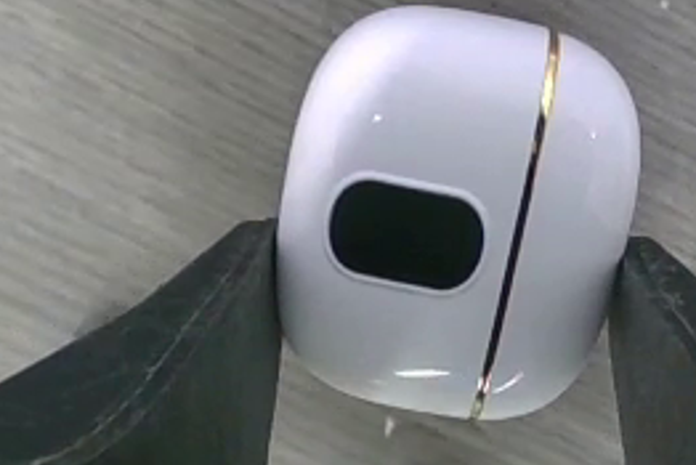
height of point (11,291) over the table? Relative to the table, the height of point (11,291) is 0.0 inches.
